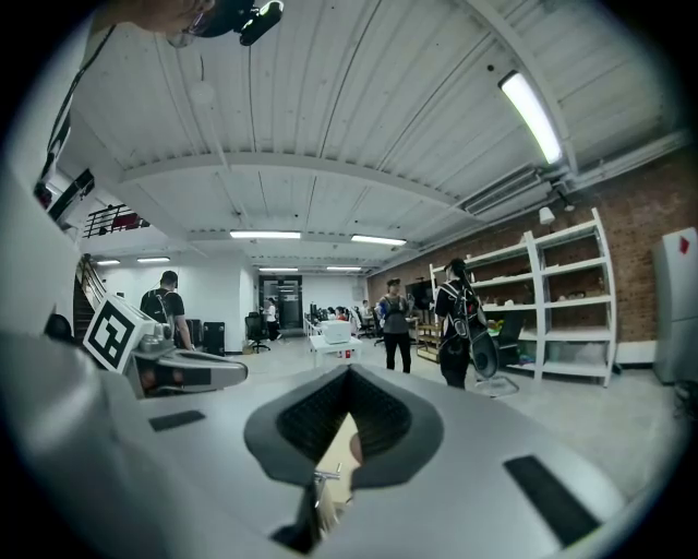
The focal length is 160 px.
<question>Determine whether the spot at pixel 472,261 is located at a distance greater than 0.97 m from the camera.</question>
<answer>Yes.</answer>
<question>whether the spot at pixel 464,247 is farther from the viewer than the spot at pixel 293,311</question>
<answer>No.</answer>
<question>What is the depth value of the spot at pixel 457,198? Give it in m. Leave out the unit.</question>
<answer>2.34</answer>
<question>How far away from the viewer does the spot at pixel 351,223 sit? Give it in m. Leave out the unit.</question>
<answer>3.13</answer>
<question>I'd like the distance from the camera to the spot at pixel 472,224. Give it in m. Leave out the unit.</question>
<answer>2.88</answer>
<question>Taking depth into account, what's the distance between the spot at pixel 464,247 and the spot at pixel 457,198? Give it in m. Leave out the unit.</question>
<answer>1.19</answer>
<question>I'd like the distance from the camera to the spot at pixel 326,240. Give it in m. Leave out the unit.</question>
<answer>3.48</answer>
